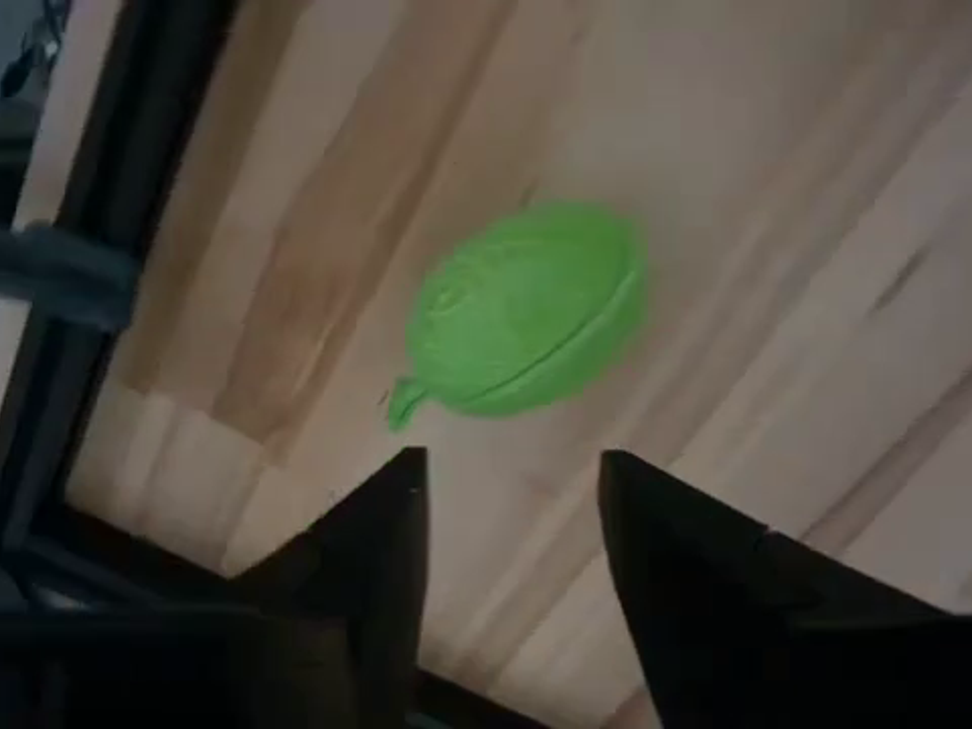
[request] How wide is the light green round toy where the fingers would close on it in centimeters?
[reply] ~6.3 cm
